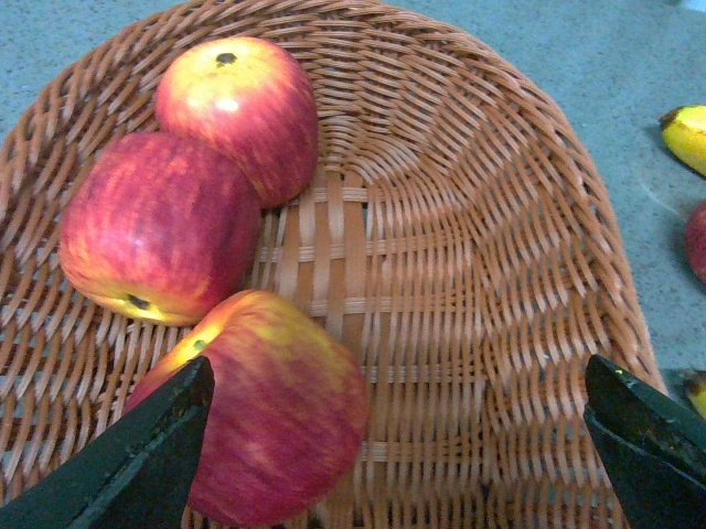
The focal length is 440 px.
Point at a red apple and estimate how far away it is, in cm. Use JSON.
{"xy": [234, 93], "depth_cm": 17.0}
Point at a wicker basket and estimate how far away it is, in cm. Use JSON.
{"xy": [452, 243], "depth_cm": 22.8}
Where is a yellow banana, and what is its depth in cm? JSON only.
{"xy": [685, 123], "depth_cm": 27.8}
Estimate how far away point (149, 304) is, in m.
0.163
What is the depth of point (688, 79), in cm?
34.2
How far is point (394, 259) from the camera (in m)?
0.223
